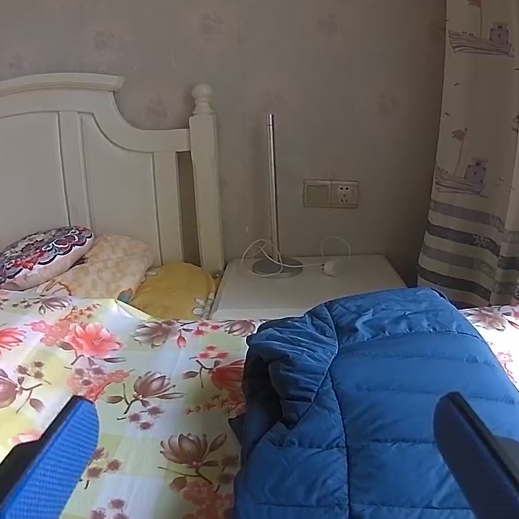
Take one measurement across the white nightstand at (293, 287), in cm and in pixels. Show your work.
Physical size ~ 51.1 cm
Edges: (218, 291), (404, 283)
Size in the image = sqrt((404 - 218)**2 + (291 - 283)**2) = 186 px
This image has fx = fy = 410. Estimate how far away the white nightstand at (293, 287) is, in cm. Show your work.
Distance = focal length * physical size / size in the image = 410 * 51.1 / 186 = 112.6 cm
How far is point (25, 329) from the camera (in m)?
0.50
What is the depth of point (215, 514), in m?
0.30
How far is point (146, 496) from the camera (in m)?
0.32
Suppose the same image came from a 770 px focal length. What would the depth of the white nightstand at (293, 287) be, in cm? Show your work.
Distance = focal length * physical size / size in the image = 770 * 51.1 / 186 = 211.5 cm
